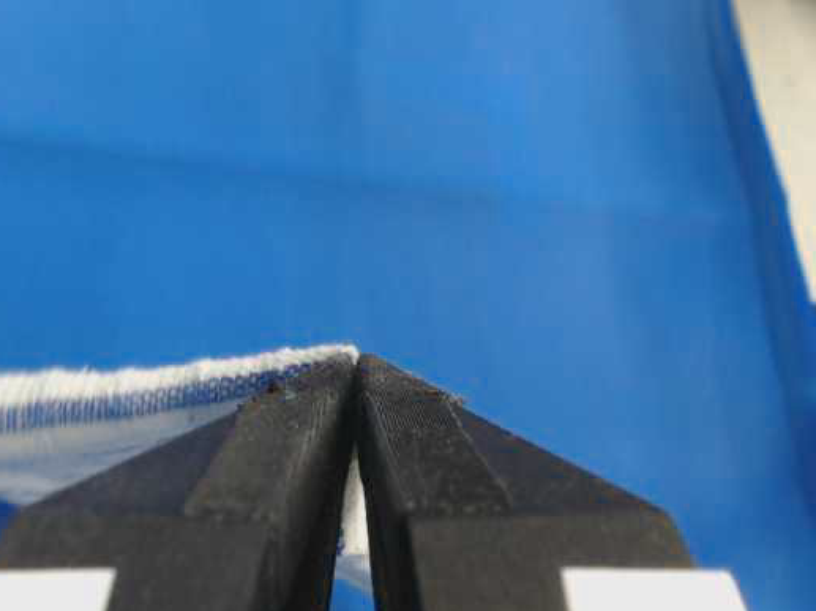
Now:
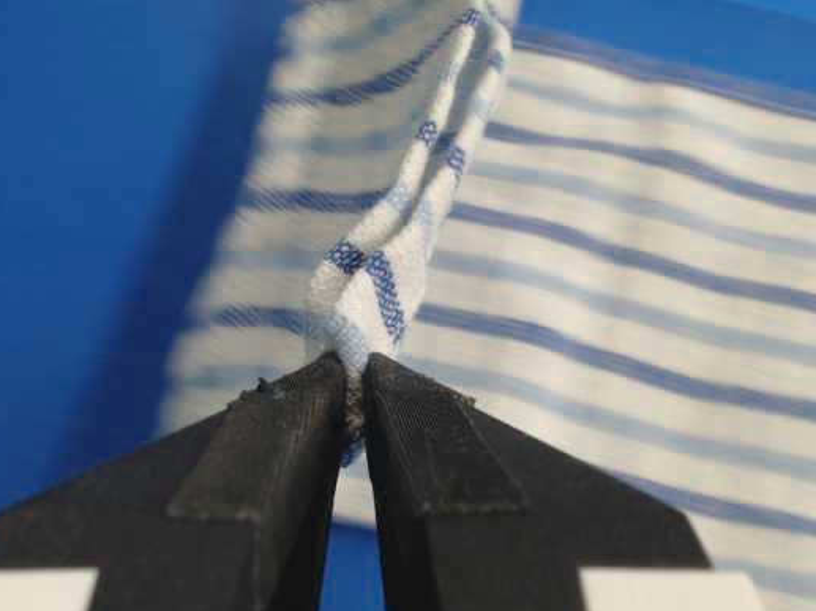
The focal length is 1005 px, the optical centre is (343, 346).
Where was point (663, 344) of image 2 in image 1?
out of view
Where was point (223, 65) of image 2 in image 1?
out of view
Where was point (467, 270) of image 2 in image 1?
out of view
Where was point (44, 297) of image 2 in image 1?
out of view
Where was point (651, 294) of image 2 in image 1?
out of view
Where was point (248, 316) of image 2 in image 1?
out of view
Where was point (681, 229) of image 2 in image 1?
out of view
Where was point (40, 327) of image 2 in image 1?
out of view
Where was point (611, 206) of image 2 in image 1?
out of view
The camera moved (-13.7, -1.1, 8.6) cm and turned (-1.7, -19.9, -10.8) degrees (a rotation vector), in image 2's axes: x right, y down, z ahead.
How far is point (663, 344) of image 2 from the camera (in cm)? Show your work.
In image 1: out of view, so can't triangulate
Estimated depth ≈ 23.2 cm
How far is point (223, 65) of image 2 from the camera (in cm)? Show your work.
In image 1: out of view, so can't triangulate
Estimated depth ≈ 25.5 cm
